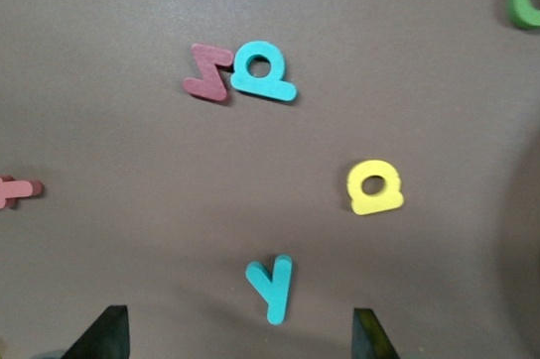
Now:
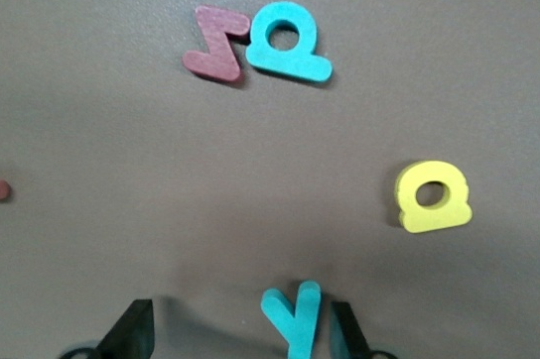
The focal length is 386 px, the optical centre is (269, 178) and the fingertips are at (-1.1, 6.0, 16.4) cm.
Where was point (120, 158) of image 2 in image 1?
[132, 161]
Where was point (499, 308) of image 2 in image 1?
[428, 272]
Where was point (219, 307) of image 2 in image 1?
[213, 278]
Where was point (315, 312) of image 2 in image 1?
[288, 278]
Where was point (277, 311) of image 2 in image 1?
[259, 278]
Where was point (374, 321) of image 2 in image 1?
[334, 285]
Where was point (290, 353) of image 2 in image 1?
[269, 311]
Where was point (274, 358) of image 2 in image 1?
[257, 316]
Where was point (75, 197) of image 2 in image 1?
[97, 193]
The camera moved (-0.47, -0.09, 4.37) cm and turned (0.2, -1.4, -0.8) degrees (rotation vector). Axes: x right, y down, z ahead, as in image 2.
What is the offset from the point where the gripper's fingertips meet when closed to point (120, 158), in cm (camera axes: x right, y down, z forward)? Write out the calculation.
In image 1: (132, 161)
Lens distortion: small
Corrected for the turn = (132, 161) rotated by (-0.2, 1.4, 0.8) degrees = (143, 161)
Disparity in x = 143 − 120 = 23 px
Pixels from centre = 143 − 269 = -126 px
Depth = (focal length × move right − pixels from centre × move ahead) / disparity = (386 × (-0.47) − (-126) × 4.37) / 23 = (-181.42 − (-550.62)) / 23 = 369.2 / 23 = 16.1 cm
Right of the camera = (x − centre x) × depth / focal length = (120 − 269) × 16.1 / 386 = -6.2 cm
Down from the camera = (y − centre y) × depth / focal length = (158 − 178) × 16.1 / 386 = -0.8 cm
Offset = (right, down, depth) − fingertips = (-6.2, -0.8, 16.1) − (-1.1, 6.0, 16.4) = (-5.1, -6.8, -0.3) cm
Would closing now pinch that exact spot? no
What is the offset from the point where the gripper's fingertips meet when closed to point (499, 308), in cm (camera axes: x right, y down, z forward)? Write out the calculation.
In image 1: (428, 272)
Lens distortion: small
Corrected for the turn = (428, 272) rotated by (-0.2, 1.4, 0.8) degrees = (438, 277)
Disparity in x = 438 − 499 = -61 px
Pixels from centre = 438 − 269 = 169 px
Depth = (focal length × move right − pixels from centre × move ahead) / disparity = (386 × (-0.47) − 169 × 4.37) / (-61) = (-181.42 − 738.53) / (-61) = -919.95 / (-61) = 15.1 cm
Right of the camera ≈ 9.1 cm
Down from the camera ≈ 5.2 cm
Offset = (right, down, depth) − fingertips = (9.1, 5.2, 15.1) − (-1.1, 6.0, 16.4) = (10.2, -0.8, -1.3) cm
Would closing now pinch that exact spot? no
